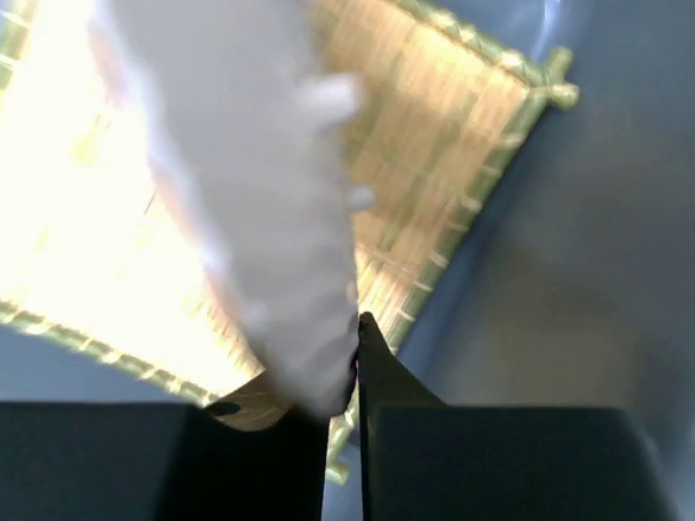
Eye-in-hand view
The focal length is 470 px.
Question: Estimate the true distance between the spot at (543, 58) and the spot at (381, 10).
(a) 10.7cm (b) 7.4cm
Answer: (b)

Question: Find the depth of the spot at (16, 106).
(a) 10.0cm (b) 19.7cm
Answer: (b)

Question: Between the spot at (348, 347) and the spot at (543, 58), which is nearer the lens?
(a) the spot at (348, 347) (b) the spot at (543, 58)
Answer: (a)

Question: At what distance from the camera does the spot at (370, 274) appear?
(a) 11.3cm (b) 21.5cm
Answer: (b)

